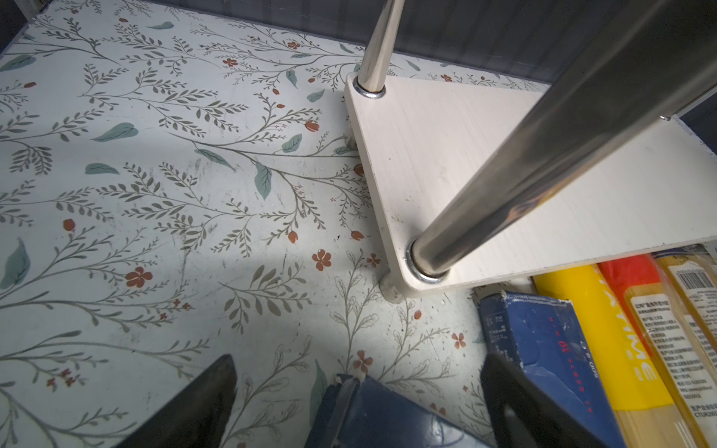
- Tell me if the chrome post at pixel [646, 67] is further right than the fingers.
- yes
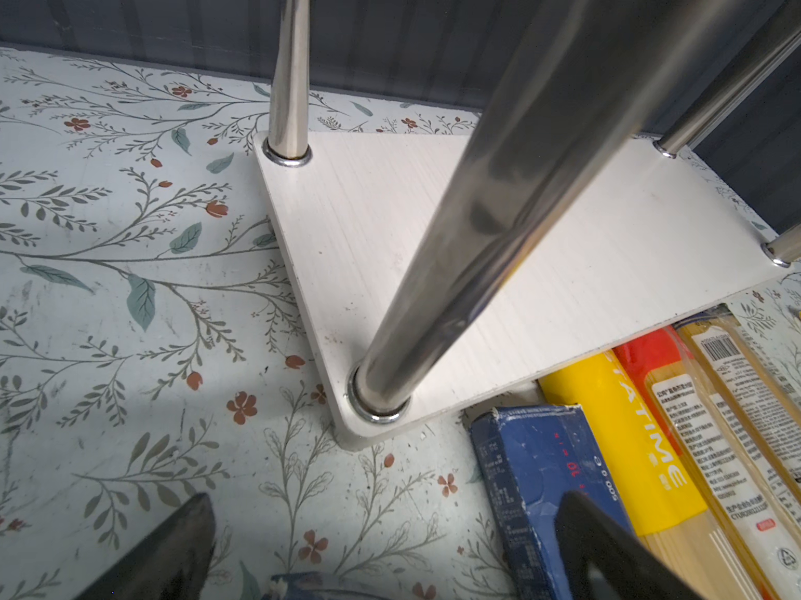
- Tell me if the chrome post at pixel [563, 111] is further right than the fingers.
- yes
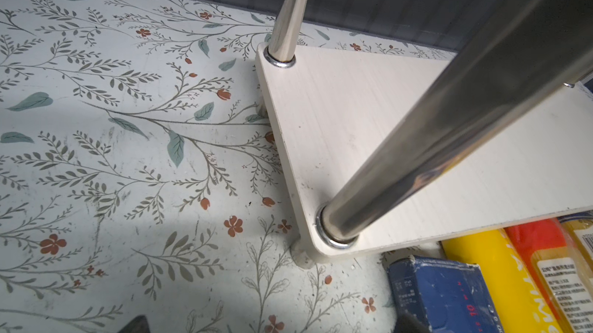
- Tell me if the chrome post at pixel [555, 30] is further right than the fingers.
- yes
